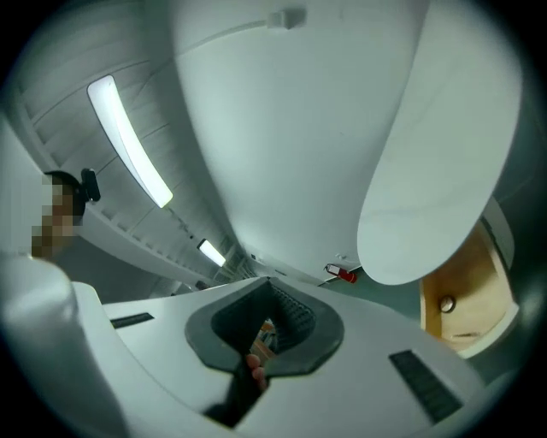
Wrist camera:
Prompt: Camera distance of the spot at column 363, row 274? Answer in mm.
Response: Estimated at 1511 mm.

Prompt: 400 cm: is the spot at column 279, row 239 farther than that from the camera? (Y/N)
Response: N

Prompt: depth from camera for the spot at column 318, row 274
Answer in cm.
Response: The depth is 233.5 cm.

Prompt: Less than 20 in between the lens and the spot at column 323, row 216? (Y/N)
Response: N

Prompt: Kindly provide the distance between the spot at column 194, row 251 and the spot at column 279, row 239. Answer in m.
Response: I get 1.792 m.

